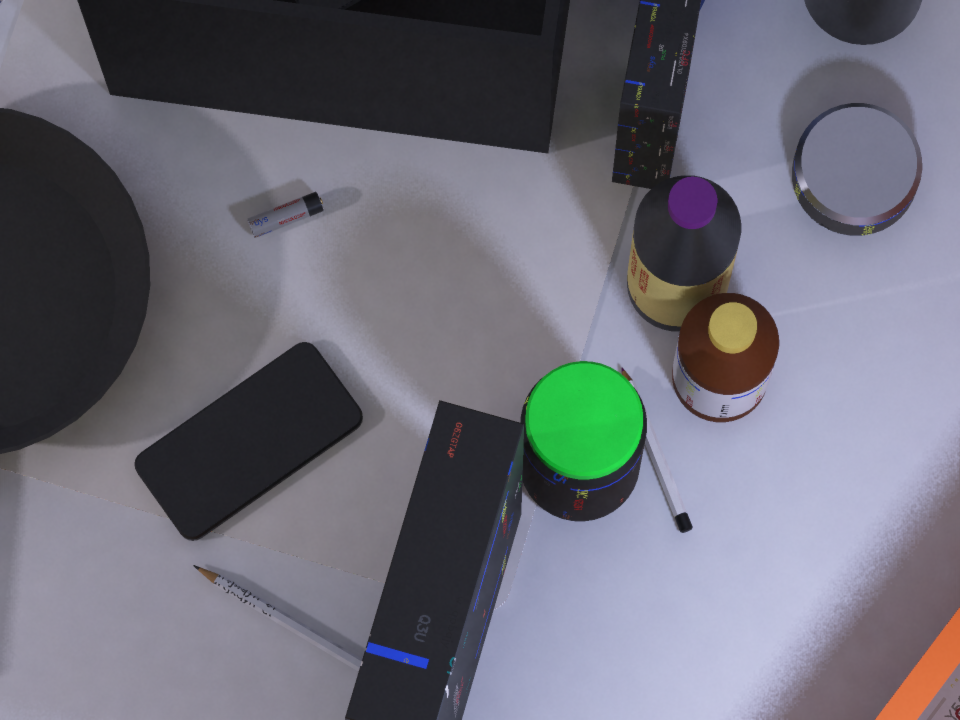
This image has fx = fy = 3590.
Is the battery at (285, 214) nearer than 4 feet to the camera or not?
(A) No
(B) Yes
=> A
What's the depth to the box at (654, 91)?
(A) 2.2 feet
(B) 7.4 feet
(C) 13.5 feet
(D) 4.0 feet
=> B
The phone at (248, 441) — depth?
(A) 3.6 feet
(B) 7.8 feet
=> B
